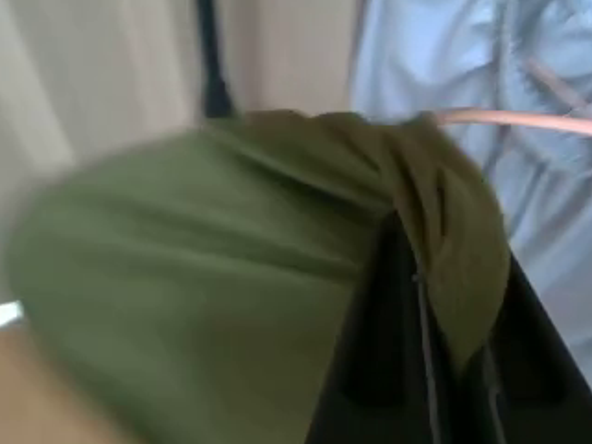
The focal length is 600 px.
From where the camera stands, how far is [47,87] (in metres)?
0.797

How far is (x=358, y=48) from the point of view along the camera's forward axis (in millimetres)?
691

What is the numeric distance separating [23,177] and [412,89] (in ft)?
2.017

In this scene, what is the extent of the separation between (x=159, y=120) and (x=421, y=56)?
384 mm

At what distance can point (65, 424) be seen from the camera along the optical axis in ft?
4.053

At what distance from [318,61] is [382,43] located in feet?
0.352

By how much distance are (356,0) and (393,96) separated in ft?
0.350

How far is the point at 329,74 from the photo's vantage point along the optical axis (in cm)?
73.5

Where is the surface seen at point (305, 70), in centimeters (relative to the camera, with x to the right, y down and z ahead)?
(1.5, -18.2, 73.7)

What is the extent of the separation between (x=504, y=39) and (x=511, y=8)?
25mm

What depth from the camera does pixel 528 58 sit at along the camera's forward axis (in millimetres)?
517

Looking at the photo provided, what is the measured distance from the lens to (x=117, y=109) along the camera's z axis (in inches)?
32.52

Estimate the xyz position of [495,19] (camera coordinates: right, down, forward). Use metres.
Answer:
(0.174, -0.178, 0.512)

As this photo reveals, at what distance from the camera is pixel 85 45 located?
749 mm

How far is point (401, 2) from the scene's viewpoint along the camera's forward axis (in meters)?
0.573

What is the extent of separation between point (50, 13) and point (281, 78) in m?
0.257

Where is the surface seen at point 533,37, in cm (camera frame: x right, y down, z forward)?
(20.8, -16.2, 50.7)

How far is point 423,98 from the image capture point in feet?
2.068
